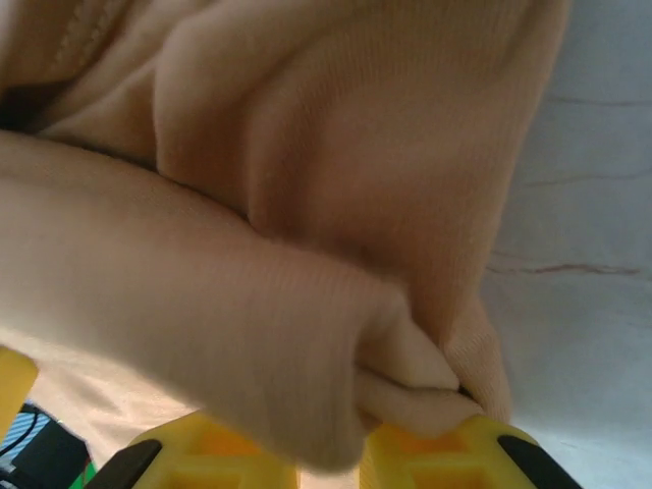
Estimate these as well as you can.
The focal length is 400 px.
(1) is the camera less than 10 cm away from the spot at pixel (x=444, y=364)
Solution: yes
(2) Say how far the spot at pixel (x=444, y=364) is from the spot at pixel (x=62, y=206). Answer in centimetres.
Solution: 6.5 cm
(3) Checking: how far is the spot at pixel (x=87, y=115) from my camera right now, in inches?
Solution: 2.6 in
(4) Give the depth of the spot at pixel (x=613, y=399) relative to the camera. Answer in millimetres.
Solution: 66 mm
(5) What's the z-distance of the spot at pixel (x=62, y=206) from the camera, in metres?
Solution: 0.063 m
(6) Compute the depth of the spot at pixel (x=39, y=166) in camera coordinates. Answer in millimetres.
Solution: 67 mm
